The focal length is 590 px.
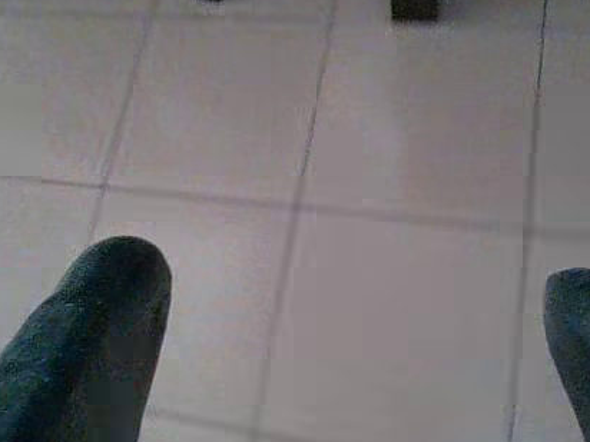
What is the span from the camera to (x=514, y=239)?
2.267 ft

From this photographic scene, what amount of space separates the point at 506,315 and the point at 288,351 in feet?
0.88

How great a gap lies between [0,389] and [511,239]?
2.282 ft

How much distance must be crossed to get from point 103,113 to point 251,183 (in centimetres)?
26.3

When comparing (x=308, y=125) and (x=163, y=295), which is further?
(x=308, y=125)

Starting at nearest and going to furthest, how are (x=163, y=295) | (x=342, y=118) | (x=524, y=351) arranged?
1. (x=163, y=295)
2. (x=524, y=351)
3. (x=342, y=118)

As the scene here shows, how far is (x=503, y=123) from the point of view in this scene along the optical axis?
0.74 meters

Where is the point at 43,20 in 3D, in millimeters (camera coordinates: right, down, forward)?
(-400, -320, 958)

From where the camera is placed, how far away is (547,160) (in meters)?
0.71

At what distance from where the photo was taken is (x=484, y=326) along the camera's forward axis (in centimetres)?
67.0

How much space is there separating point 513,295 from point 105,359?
0.67m

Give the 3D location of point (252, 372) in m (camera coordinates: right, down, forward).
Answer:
(-0.052, 0.191, 0.728)

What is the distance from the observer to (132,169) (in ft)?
2.79

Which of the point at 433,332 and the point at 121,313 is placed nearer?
the point at 121,313

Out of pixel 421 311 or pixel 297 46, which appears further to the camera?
pixel 297 46

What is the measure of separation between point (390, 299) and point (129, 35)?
57.0 cm

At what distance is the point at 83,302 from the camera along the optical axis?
0.08m

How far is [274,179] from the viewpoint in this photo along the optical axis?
0.80 meters

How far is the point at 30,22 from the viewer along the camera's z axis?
0.96m

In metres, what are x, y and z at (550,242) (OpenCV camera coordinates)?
(0.306, 0.026, 0.680)

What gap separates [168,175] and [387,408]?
1.434ft

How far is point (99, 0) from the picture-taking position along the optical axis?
37.18 inches

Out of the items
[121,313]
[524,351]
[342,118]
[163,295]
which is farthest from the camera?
[342,118]
